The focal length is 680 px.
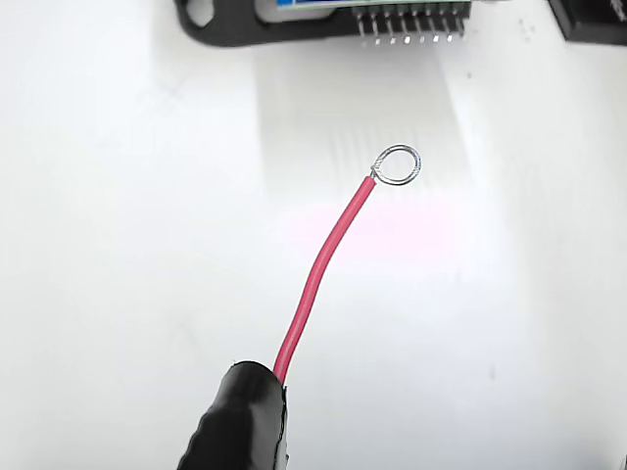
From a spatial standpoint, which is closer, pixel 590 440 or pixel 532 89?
pixel 590 440

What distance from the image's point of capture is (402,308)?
0.254 meters

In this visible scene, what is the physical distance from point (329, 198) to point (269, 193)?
0.025 m

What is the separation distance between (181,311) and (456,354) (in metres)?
0.106

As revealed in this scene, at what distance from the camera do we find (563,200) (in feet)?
0.893

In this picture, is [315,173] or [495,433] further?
[315,173]

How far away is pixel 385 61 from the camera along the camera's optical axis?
305 mm

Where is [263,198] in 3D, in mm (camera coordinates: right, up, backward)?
(-28, 16, -276)

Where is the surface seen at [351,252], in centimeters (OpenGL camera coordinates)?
(0.7, -0.6, -26.5)

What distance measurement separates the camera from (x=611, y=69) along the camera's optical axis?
0.305 metres

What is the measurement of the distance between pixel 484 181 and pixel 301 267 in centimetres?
8.4

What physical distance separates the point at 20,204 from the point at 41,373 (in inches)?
3.24

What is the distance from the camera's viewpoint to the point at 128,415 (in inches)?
9.33

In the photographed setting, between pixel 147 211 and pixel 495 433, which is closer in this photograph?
pixel 495 433

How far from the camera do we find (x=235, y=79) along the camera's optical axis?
30.3 centimetres

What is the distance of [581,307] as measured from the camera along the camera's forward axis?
25.1 centimetres

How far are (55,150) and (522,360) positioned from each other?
22.5cm

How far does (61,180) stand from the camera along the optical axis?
11.13 inches

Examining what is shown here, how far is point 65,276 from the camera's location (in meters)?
0.262

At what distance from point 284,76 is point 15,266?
0.150 meters

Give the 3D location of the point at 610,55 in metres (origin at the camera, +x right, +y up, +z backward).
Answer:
(0.144, 0.094, -0.309)
